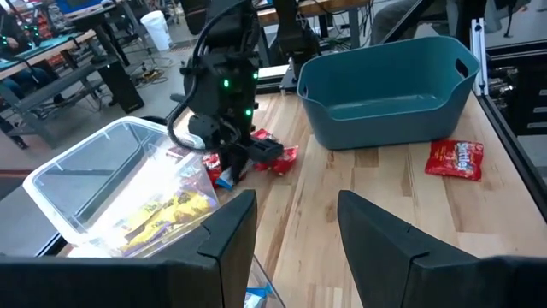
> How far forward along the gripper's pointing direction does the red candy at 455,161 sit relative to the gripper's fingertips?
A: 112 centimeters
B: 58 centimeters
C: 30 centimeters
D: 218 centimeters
C
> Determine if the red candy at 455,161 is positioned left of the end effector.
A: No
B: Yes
A
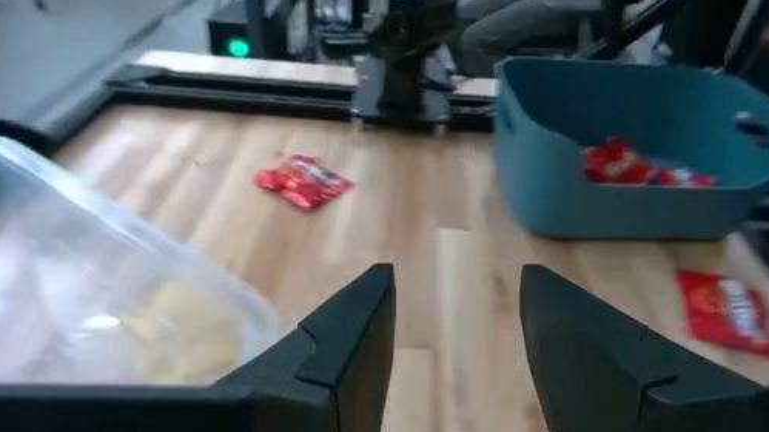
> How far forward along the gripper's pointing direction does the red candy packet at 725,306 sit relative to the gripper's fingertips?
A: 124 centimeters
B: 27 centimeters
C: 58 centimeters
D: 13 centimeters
B
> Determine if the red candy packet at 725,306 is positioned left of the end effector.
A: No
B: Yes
A
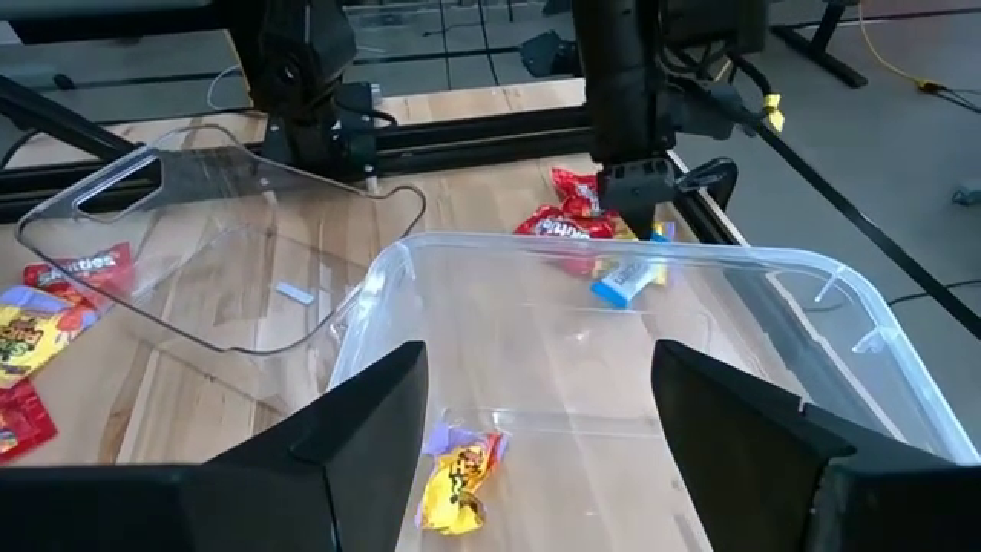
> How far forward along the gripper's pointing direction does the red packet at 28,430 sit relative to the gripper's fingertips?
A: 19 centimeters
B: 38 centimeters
A
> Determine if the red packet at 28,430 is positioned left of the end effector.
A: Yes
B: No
A
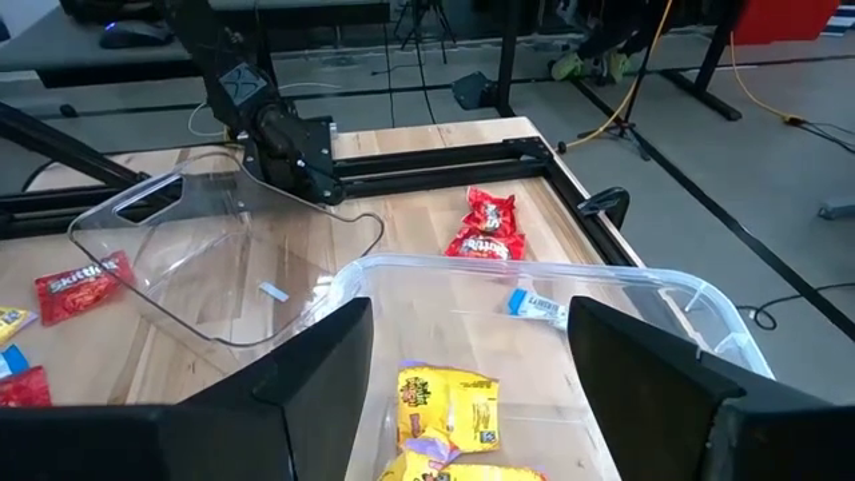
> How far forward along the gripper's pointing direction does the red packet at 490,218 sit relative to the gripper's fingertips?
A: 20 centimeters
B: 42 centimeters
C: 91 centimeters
B
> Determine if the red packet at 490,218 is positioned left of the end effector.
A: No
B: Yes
A
